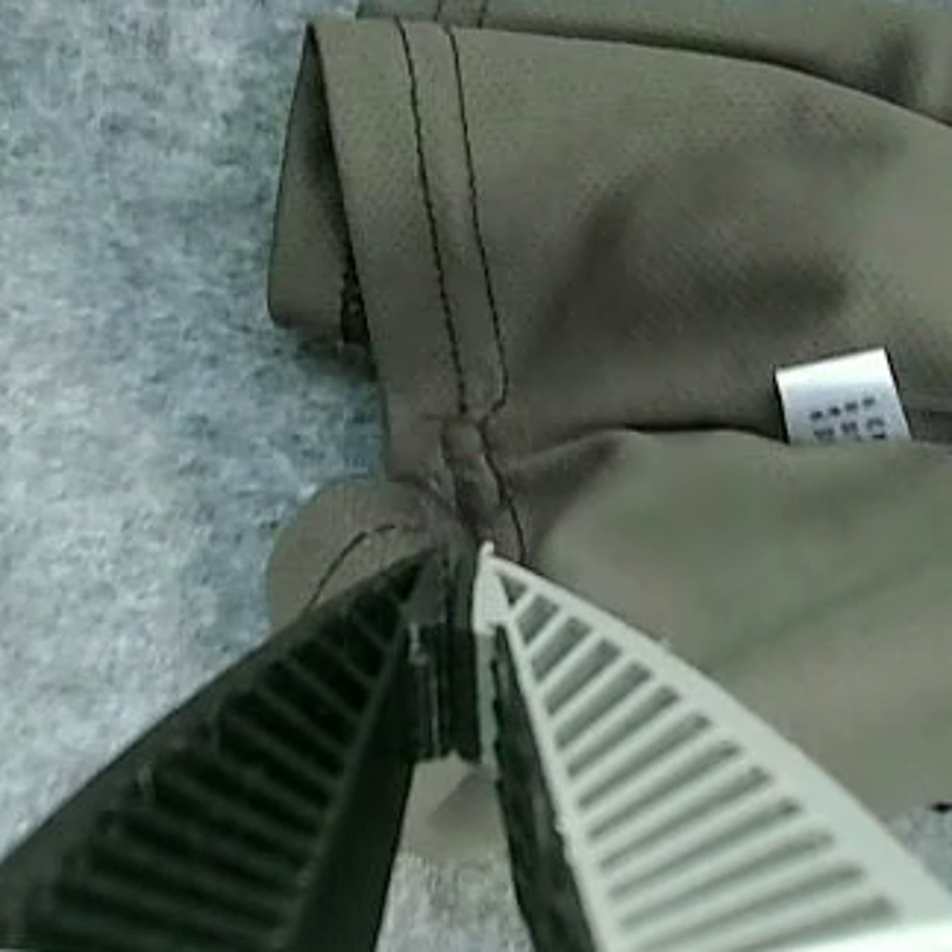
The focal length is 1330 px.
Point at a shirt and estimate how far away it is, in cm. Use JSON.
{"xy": [827, 271], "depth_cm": 19.8}
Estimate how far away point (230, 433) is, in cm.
20.9
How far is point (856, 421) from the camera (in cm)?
20.4
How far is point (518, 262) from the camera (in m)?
0.199
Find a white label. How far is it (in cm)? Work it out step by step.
Position in the image: (847, 398)
Edges: (783, 415), (898, 392)
Size in the image = √((898 − 783)² + (415 − 392)²) = 117 px
Actual size ≈ 1.8 cm
Distance = focal length × actual size / size in the image = 1330 × 1.8 / 117 = 20.5 cm
